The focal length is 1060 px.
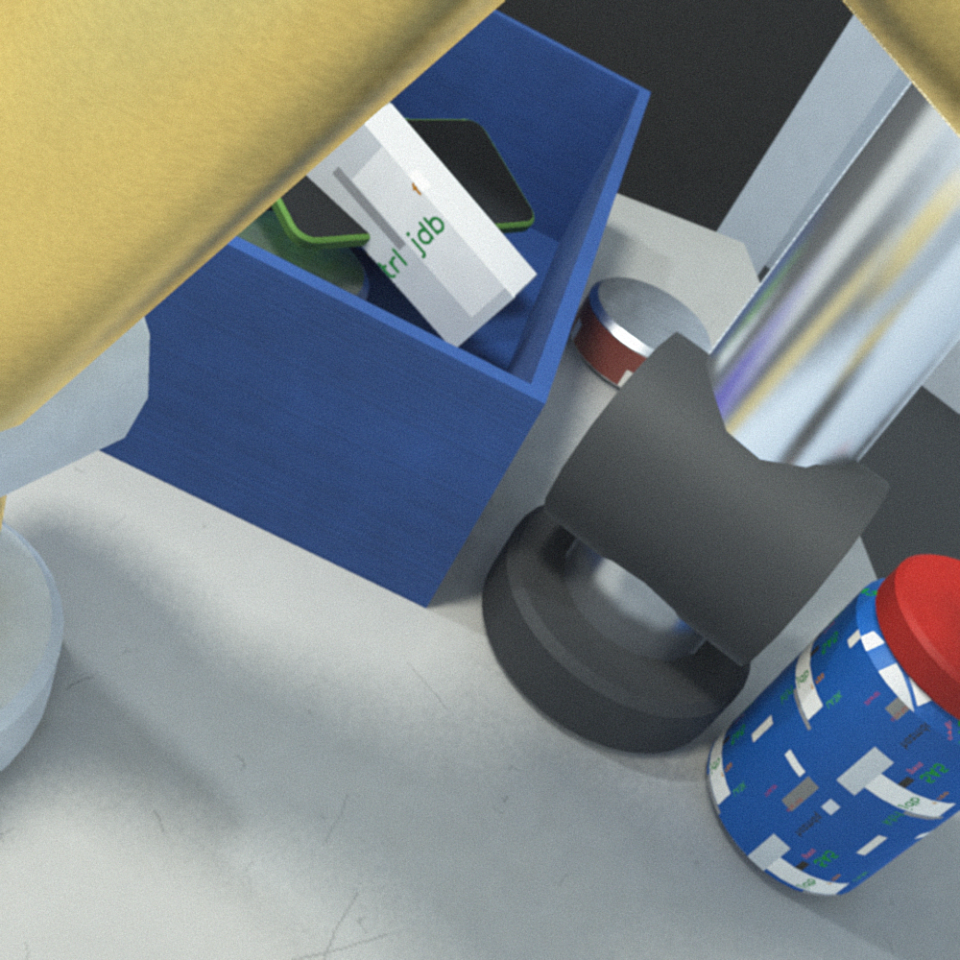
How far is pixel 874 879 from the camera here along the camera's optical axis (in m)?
0.447

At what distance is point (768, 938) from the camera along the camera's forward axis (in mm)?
405

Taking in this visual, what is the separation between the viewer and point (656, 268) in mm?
784

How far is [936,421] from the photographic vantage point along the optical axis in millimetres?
2479

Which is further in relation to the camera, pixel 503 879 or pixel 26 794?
pixel 503 879

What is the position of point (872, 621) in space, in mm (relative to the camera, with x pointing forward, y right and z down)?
(378, 139, 50)

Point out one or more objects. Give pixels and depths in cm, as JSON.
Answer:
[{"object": "can", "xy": [629, 326], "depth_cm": 62.9}]

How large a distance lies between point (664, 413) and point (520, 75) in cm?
38.3

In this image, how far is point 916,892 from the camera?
0.452 m

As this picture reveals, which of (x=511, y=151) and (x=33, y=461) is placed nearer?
(x=33, y=461)

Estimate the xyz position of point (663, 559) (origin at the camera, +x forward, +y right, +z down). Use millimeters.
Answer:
(392, 68, 29)

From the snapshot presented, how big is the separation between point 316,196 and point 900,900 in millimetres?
408

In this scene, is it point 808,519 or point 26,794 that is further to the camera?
point 808,519

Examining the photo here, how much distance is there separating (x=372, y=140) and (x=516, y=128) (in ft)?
0.774

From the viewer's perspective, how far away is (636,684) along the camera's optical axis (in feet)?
1.384

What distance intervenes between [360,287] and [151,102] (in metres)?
0.397

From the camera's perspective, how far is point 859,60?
2.076m

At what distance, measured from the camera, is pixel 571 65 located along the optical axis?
0.672m
